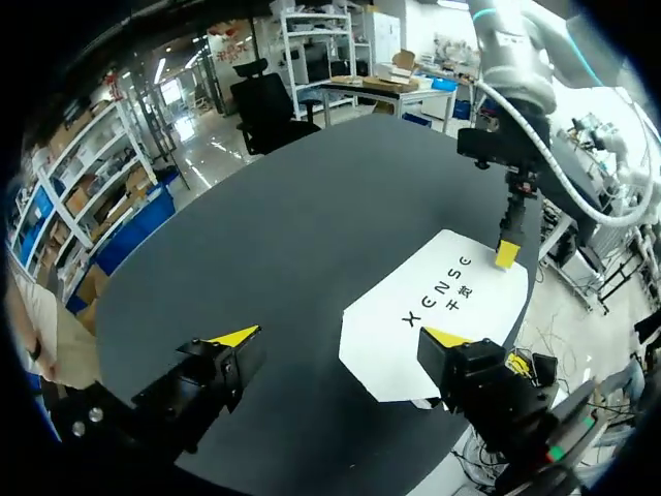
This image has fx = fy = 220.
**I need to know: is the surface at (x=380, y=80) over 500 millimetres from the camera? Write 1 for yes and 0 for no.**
1

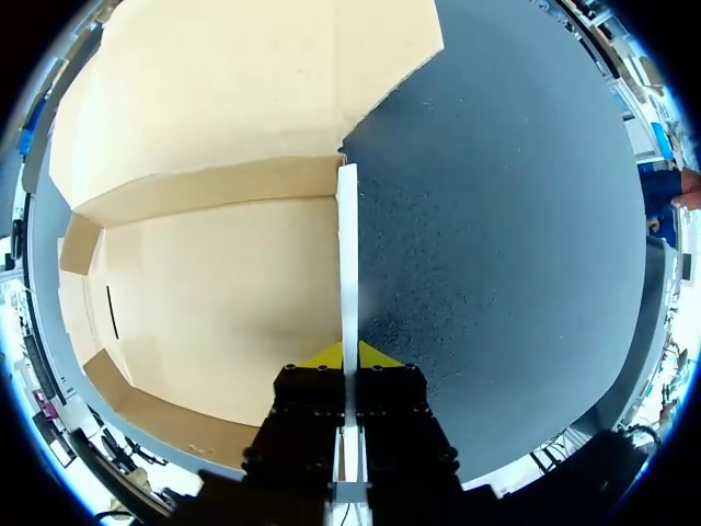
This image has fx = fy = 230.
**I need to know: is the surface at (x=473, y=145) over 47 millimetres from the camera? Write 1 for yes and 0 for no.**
1

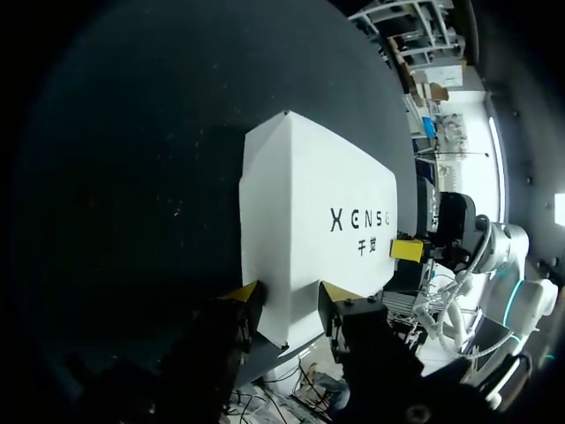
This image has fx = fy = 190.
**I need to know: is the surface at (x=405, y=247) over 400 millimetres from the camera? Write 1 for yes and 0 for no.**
0

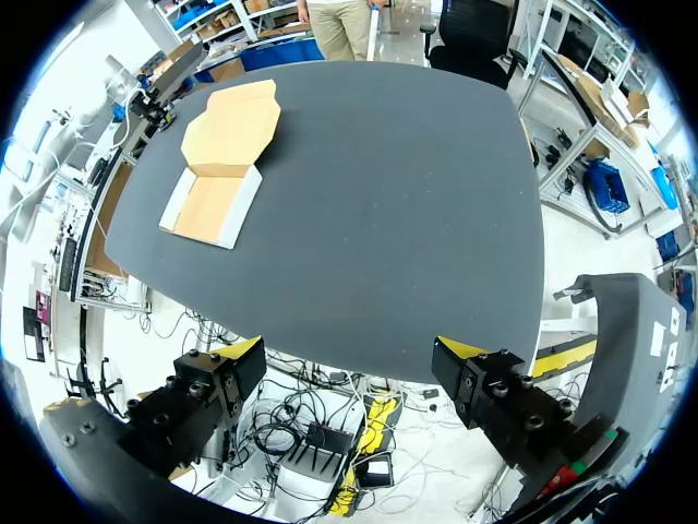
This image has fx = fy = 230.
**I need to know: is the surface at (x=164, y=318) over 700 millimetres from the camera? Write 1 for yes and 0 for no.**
1

